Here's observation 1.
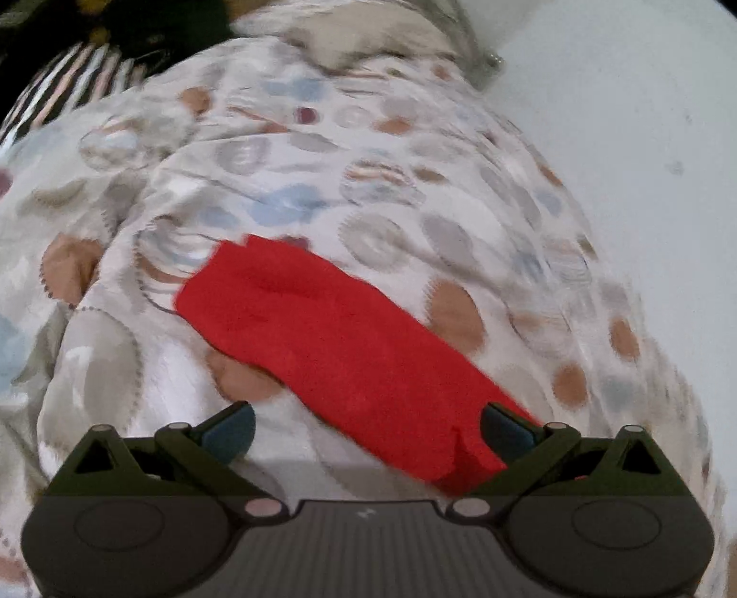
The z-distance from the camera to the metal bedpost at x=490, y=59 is 130.3cm.
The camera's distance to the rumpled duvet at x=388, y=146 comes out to 37.5cm.
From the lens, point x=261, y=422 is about 14.7cm away.
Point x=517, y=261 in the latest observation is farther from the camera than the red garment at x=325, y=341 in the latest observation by 15.0cm.
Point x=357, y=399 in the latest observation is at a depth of 16.8cm.
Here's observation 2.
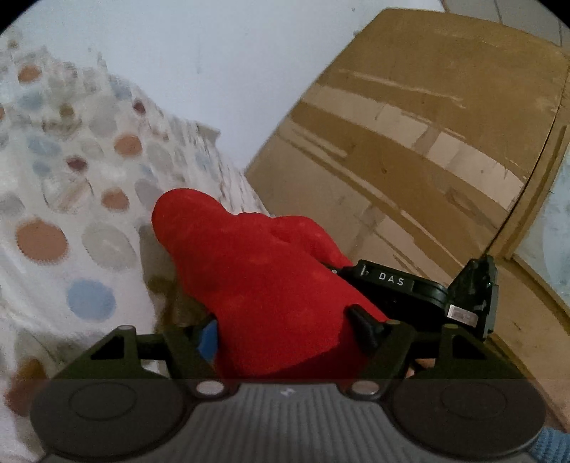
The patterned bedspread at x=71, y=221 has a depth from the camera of 22.6cm.
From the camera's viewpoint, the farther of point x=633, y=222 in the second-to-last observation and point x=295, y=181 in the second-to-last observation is point x=633, y=222 in the second-to-last observation.
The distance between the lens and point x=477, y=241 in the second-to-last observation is 30.4cm.
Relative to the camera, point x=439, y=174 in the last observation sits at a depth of 82.3cm.
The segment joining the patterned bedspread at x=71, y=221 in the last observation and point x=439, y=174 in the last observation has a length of 102.3cm.
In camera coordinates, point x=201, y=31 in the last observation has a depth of 96.0cm.
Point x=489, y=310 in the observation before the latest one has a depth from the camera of 28.3cm.
